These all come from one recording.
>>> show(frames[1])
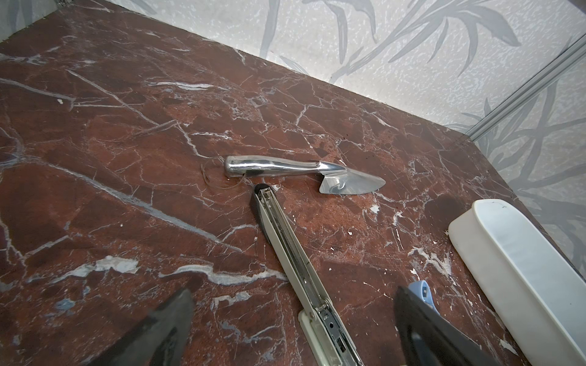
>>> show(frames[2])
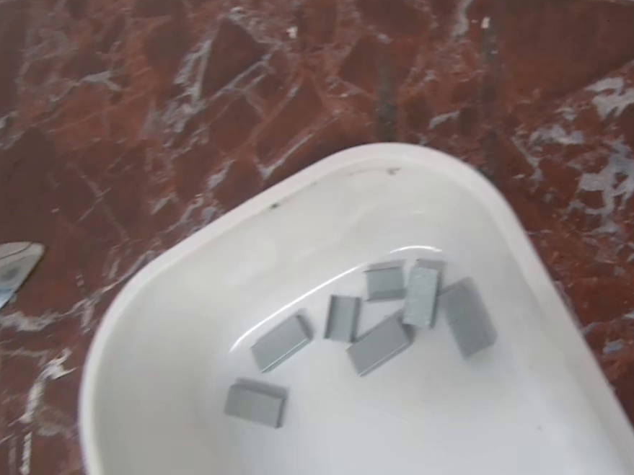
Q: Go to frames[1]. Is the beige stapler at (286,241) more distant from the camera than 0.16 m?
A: yep
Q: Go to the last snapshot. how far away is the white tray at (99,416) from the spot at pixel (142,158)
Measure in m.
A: 0.148
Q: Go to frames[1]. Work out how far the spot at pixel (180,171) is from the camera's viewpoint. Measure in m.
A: 0.256
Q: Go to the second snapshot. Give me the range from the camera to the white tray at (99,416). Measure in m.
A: 0.188
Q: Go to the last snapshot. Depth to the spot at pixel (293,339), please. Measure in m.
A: 0.222
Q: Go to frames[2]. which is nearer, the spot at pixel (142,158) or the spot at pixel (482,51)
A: spot at pixel (482,51)
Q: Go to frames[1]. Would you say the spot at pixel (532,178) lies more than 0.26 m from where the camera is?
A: yep
